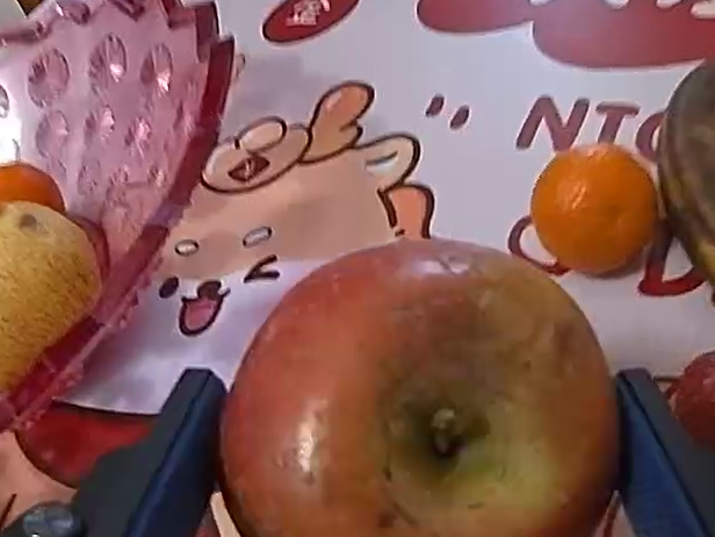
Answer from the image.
[INFO] deeper of the apple seen at (421, 408) and the orange seen at (596, 198): The orange.
[INFO] the orange seen at (596, 198) est. width: 39mm.
